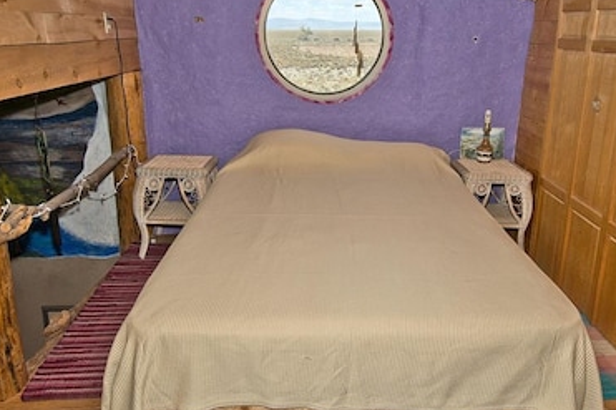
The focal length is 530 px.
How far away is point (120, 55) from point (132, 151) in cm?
71

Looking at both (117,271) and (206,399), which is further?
(117,271)

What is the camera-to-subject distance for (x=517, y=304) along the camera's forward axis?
1.94m

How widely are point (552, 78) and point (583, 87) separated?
15.6 inches

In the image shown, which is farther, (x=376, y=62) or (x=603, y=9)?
(x=376, y=62)

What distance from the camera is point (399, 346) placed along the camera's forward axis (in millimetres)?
1868

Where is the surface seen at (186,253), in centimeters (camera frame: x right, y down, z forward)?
(-52, 20, 235)

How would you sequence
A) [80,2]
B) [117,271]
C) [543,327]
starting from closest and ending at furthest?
[543,327]
[80,2]
[117,271]

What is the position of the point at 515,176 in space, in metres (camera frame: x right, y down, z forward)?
(1.40, -0.19, 3.45)

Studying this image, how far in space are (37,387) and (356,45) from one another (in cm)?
280

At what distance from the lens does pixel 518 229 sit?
3497 millimetres

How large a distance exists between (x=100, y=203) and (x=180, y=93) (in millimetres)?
1109

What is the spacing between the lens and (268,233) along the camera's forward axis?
8.37 ft

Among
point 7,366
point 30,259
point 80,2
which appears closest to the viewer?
point 7,366

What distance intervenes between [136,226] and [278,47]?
169 cm

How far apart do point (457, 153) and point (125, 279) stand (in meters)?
2.52

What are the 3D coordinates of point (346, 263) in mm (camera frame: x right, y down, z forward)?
(167, 243, 2262)

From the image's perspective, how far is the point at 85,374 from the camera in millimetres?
2635

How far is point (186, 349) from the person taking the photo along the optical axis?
6.22 feet

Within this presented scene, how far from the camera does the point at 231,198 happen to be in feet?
9.82

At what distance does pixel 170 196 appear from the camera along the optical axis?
4.11 meters

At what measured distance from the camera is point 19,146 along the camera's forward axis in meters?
4.11

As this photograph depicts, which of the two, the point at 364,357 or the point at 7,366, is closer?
the point at 364,357
